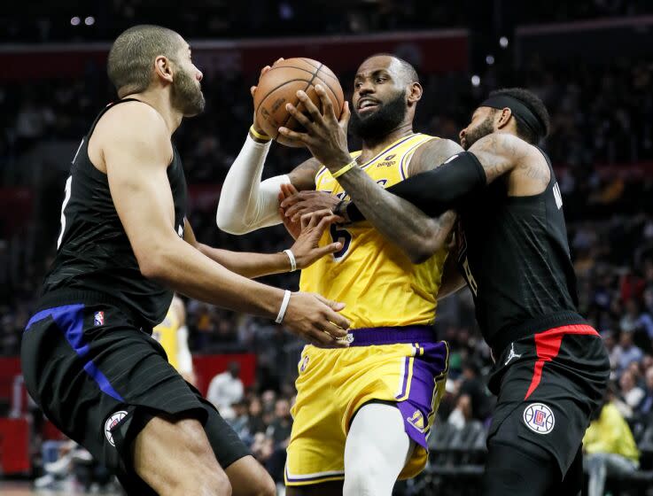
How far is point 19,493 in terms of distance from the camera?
48.6 feet

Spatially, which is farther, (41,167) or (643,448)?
(41,167)

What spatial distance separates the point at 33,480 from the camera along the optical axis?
17.9m

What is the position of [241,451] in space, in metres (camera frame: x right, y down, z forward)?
(-0.37, 0.89, 4.43)

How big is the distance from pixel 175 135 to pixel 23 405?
1024 centimetres

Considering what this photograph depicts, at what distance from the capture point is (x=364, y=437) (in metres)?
4.56

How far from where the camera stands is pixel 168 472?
12.6 feet

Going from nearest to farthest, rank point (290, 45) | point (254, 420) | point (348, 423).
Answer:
point (348, 423)
point (254, 420)
point (290, 45)

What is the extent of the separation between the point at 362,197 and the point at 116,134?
1228mm

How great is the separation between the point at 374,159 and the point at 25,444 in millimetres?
14130

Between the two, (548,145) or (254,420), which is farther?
(548,145)

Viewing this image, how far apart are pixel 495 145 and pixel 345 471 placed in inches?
66.8

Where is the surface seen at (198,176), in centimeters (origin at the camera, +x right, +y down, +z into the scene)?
(-307, -172, 2447)

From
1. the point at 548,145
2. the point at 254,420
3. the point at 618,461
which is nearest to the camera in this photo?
the point at 618,461

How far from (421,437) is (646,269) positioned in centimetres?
1365

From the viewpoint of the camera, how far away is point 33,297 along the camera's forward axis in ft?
75.7

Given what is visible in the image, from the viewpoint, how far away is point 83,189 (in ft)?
13.9

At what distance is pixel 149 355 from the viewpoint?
13.4ft

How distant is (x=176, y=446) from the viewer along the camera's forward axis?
387 cm

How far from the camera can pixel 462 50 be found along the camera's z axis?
25.7 meters

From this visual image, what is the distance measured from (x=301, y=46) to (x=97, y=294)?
23168mm

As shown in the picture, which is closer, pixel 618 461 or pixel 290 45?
pixel 618 461

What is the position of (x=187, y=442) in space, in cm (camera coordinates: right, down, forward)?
(-53, 74, 389)
